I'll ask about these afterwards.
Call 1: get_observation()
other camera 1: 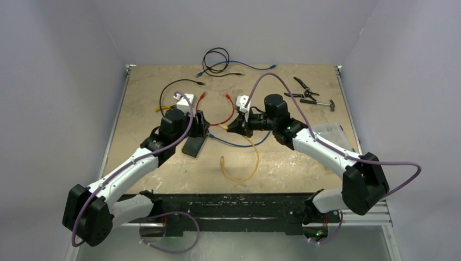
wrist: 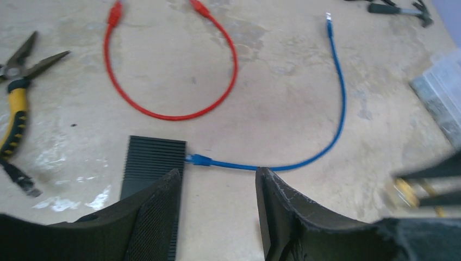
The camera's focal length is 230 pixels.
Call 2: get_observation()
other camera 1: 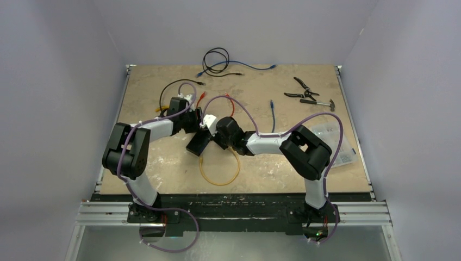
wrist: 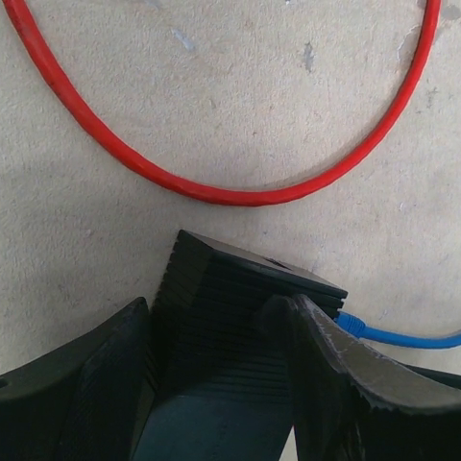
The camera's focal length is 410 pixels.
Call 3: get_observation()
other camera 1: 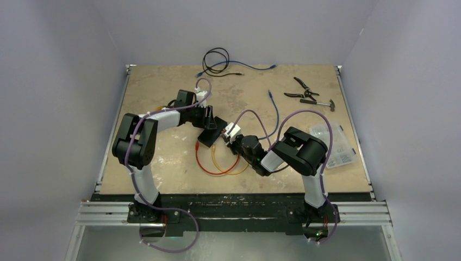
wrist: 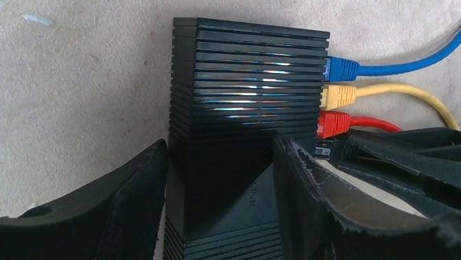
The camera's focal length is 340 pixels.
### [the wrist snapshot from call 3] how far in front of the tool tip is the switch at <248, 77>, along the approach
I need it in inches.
0.5 inches

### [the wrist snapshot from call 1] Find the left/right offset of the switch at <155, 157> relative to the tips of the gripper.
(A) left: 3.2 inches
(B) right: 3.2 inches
A

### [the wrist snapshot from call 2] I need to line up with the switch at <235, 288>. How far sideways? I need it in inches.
right: 0.2 inches

